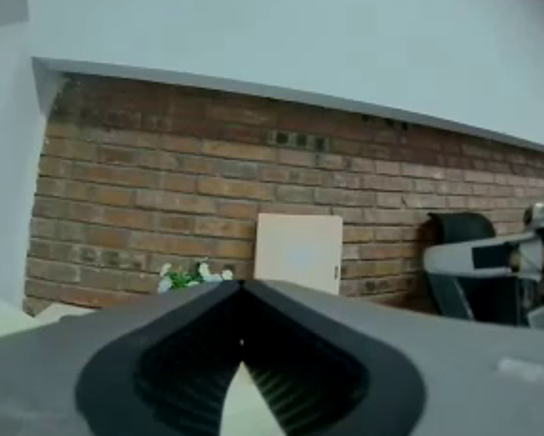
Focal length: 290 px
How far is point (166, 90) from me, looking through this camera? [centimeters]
Roughly 75.4cm from the viewpoint.

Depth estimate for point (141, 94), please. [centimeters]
Point (141, 94) sits about 73.2cm away.

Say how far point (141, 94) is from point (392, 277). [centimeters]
About 102.1cm apart.

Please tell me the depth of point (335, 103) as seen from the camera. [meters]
It's 0.821m away.

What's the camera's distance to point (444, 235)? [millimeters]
891mm or so.

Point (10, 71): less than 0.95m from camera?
Yes.

